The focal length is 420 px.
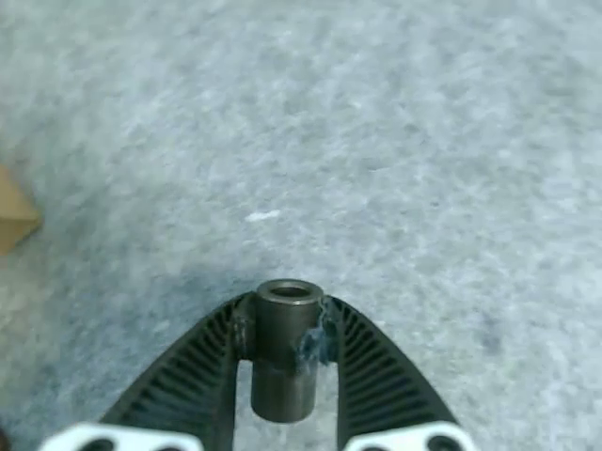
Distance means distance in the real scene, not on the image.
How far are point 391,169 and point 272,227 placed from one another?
0.161 feet

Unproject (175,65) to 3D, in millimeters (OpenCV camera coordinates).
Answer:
(-53, -62, 165)

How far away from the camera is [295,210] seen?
15.8 cm

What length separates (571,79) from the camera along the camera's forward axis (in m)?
0.15

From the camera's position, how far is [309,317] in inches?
4.37

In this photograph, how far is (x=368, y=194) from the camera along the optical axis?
0.511ft

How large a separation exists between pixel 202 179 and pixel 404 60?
0.09 meters

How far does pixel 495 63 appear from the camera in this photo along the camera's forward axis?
15.3cm

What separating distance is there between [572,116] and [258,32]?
0.388 feet

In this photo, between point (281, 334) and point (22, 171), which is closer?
point (281, 334)

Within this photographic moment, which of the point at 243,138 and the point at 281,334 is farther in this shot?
the point at 243,138

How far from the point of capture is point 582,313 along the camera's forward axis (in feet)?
0.48

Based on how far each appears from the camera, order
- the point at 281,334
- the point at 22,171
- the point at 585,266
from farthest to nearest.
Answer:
the point at 22,171 → the point at 585,266 → the point at 281,334

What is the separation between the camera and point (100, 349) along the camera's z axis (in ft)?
0.54

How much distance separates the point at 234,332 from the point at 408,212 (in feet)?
0.26

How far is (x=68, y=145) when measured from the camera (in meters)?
0.17

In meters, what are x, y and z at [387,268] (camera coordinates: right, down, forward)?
(0.027, 0.015, 0.154)

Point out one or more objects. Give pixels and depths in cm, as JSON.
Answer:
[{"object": "upright dark sleeve", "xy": [284, 349], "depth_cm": 11.1}]
